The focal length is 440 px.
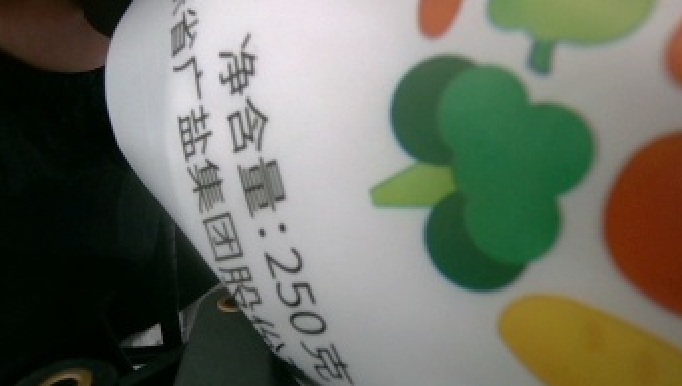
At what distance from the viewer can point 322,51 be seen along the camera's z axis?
54 millimetres

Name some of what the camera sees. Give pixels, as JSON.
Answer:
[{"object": "bag", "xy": [477, 169]}]

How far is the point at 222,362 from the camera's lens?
7.0cm

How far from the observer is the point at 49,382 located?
0.218ft

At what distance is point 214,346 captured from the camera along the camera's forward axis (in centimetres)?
7.4

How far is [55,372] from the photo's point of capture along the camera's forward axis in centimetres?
6.8

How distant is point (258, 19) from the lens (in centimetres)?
5.9
